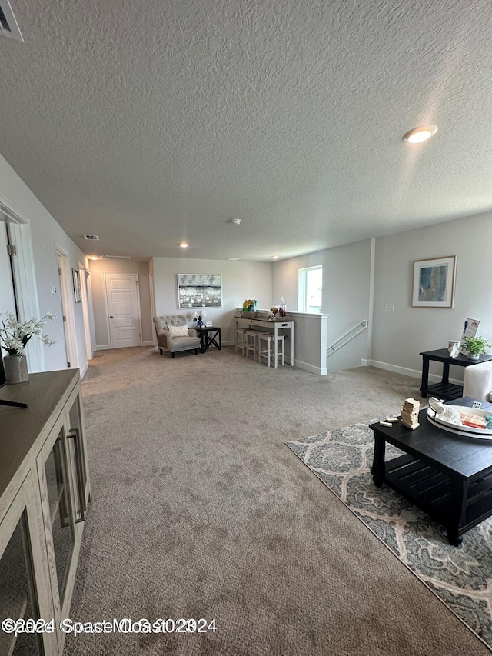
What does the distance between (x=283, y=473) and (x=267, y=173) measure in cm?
238

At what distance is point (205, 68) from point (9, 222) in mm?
1945

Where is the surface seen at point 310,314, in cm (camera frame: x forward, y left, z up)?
(463, -112, 23)

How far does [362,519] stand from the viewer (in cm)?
156

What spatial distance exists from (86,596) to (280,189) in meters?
3.05

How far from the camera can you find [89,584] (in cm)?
122

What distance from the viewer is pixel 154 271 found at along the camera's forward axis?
6.32 metres

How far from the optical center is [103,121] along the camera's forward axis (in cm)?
153

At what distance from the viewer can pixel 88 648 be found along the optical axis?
1.00 metres

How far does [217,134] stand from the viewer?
5.51ft

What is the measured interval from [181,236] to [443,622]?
4613 millimetres

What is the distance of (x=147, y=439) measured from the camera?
97.9 inches

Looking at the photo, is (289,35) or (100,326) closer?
(289,35)

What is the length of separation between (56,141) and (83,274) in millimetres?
4320

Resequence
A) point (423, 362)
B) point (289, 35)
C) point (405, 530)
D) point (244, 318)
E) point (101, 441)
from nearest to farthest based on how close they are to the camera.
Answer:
point (289, 35) → point (405, 530) → point (101, 441) → point (423, 362) → point (244, 318)

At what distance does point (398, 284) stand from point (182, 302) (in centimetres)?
474

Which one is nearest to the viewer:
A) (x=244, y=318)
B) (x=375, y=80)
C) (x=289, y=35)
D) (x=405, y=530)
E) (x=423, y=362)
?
(x=289, y=35)

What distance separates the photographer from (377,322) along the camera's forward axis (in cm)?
490

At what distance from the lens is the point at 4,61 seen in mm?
1119

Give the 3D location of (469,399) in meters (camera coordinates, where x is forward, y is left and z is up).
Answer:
(2.25, -1.88, -0.60)

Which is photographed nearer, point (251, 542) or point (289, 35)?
point (289, 35)

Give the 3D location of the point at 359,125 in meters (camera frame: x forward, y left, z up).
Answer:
(1.60, -0.68, 1.21)

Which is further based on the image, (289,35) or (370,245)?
(370,245)
